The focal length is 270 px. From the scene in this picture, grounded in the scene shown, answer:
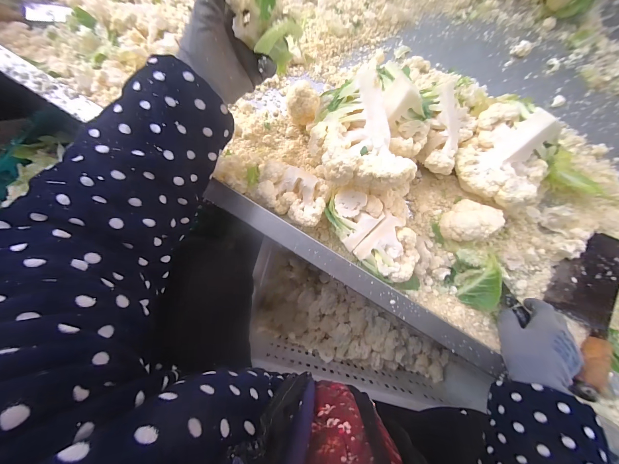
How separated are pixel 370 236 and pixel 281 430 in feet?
0.80

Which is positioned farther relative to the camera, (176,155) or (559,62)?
(559,62)

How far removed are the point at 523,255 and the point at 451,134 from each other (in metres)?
0.23

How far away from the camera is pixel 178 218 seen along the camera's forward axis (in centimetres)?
27.1

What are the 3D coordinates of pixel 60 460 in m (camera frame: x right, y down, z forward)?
(-0.090, 0.082, 0.097)

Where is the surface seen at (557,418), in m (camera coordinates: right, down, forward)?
(0.253, 0.191, 0.274)

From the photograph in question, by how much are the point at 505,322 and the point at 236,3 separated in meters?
0.49

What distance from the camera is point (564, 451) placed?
0.862ft

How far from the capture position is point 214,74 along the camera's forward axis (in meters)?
0.27

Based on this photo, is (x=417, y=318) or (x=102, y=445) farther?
(x=417, y=318)

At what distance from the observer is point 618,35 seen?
1.679ft

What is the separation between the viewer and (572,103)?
1.600 ft

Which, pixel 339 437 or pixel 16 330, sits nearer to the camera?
pixel 16 330

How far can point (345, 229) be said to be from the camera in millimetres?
367

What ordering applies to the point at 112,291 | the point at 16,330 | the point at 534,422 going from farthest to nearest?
the point at 534,422
the point at 112,291
the point at 16,330

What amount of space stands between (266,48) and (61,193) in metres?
0.23

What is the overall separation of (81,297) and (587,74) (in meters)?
0.80

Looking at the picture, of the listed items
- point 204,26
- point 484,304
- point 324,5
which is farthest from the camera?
point 324,5

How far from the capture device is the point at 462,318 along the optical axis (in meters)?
0.39

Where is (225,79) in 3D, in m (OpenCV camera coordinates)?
(-0.088, -0.158, 0.279)

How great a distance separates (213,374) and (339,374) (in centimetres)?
38.8

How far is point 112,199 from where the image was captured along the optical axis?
223 millimetres

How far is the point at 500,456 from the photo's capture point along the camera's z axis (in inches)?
11.44
